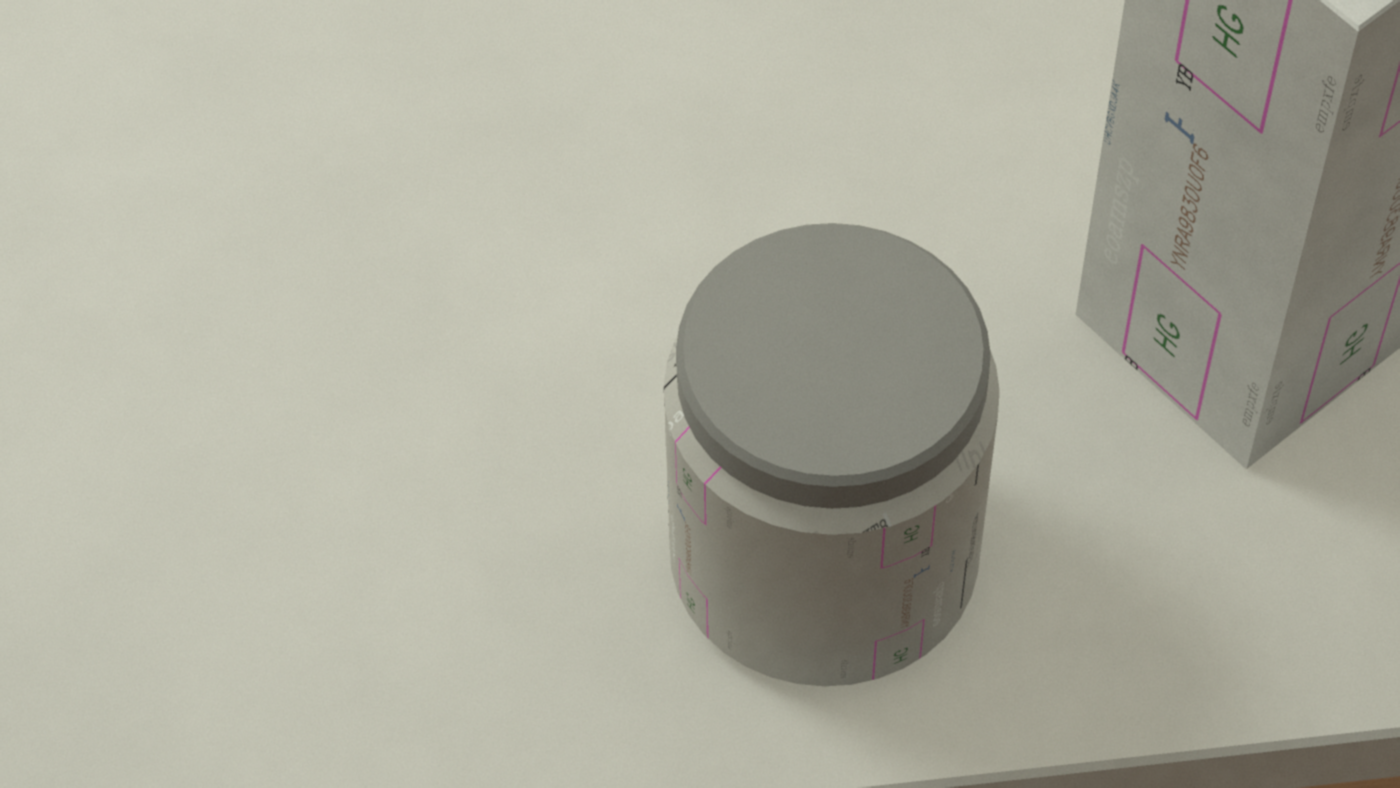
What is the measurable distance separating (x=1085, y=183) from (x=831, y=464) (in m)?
0.217

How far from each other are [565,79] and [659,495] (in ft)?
0.510

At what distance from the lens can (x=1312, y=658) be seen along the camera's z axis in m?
0.903

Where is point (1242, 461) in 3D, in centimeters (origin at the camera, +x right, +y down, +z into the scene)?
(15.7, 2.0, 93.5)

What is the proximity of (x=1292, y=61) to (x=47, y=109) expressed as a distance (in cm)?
41.2

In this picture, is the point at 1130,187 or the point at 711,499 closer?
the point at 711,499

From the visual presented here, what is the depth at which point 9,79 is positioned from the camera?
101.8cm

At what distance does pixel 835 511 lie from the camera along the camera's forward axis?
821 mm

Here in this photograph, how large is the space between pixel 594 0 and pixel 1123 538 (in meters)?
0.252

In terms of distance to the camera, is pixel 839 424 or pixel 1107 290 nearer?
pixel 839 424

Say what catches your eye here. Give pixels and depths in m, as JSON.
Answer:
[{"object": "jar", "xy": [829, 453], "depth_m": 0.812}]

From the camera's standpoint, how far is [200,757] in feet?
2.922

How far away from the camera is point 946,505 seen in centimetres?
83.2

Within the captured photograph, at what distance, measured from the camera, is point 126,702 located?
90.0 cm

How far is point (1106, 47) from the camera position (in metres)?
1.021

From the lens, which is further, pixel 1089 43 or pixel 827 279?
pixel 1089 43

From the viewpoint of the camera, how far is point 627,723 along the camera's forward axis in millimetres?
895

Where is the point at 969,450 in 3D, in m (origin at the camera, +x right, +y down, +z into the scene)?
(0.069, 0.015, 0.832)
